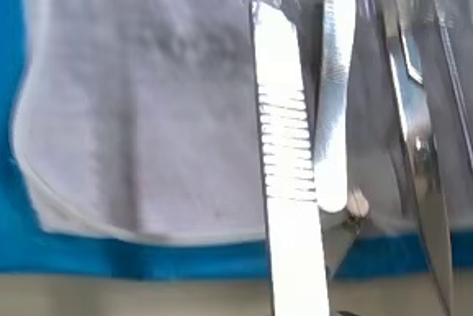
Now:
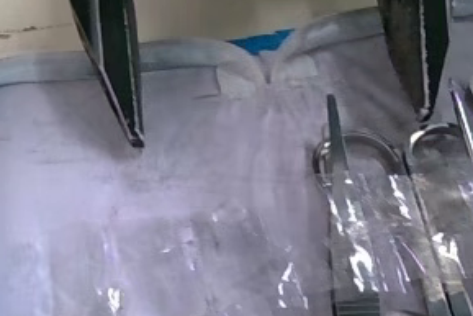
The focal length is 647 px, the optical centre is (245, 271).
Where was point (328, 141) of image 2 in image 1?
out of view
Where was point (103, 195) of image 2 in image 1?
out of view
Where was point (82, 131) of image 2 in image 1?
out of view
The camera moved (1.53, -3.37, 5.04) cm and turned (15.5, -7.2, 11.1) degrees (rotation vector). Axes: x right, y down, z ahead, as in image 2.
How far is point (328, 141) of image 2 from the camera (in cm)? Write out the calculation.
Same point in image 1: out of view, so can't triangulate
Depth by eye ≈ 16.6 cm
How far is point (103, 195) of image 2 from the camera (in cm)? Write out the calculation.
Same point in image 1: out of view, so can't triangulate
Depth by eye ≈ 15.9 cm
